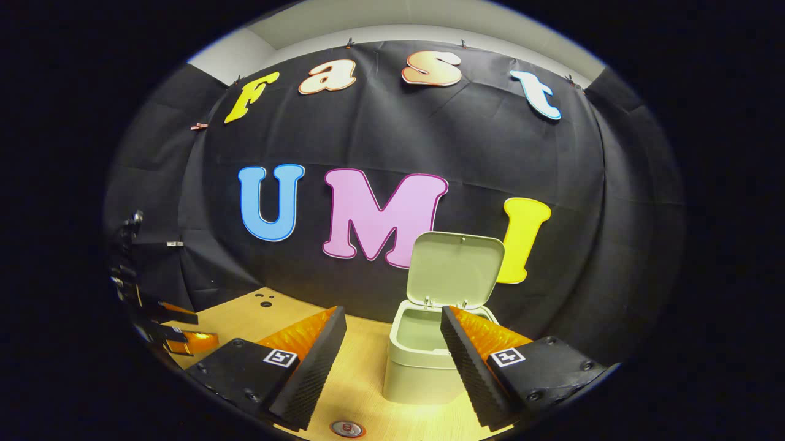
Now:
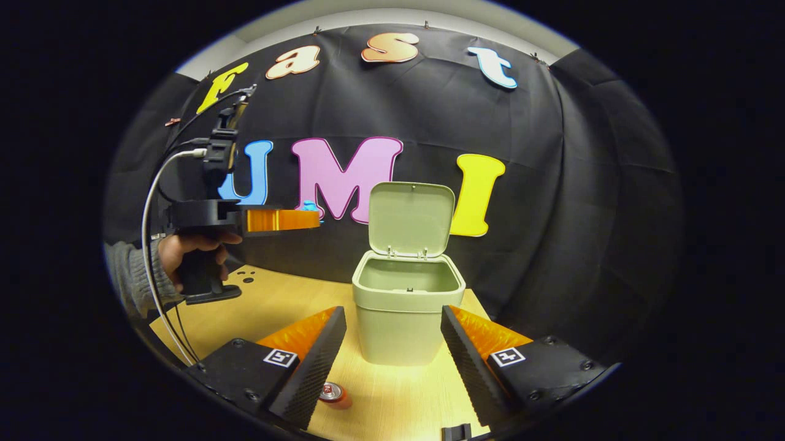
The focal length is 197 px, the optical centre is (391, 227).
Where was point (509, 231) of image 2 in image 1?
[545, 275]
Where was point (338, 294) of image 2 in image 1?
[361, 330]
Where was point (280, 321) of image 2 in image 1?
hidden
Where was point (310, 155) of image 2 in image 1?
[345, 187]
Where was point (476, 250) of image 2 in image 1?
[511, 296]
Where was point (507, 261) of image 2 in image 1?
[539, 306]
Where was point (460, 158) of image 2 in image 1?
[507, 202]
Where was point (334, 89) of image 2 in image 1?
[373, 112]
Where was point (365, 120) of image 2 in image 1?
[407, 152]
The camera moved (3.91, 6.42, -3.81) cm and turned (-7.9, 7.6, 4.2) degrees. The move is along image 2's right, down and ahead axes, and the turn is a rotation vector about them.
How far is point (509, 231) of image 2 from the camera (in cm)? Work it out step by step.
Same point in image 1: (545, 275)
Lens distortion: too large to triangulate
Depth by eye: about 61.1 cm
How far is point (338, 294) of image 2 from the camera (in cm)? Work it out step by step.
Same point in image 1: (361, 330)
Lens distortion: too large to triangulate
Depth by eye: about 68.4 cm
